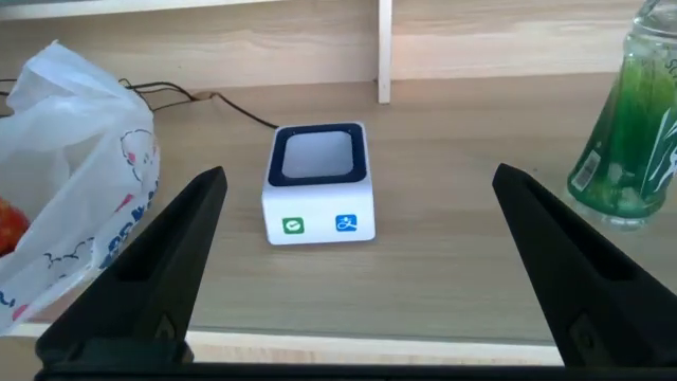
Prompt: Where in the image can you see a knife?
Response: No knife in view

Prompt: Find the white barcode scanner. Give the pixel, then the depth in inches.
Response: (319, 185), 11.3 in

